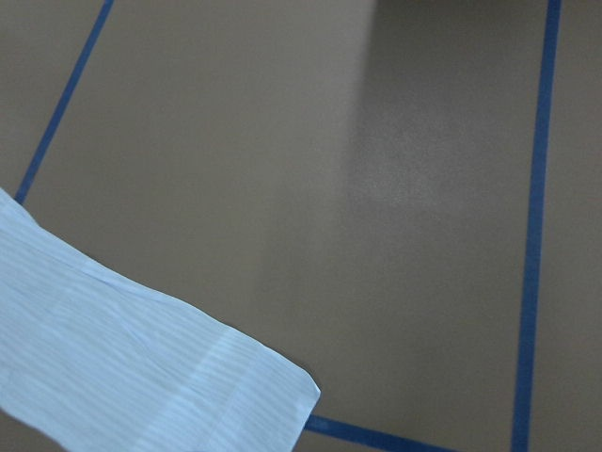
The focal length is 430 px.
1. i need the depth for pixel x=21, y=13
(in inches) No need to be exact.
17in
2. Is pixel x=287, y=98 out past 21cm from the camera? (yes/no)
yes
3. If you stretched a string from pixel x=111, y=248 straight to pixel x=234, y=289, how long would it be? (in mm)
105mm
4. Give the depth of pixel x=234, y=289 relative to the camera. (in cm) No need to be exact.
31cm
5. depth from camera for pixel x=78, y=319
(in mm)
320mm
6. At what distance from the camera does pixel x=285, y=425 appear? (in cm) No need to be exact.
28cm
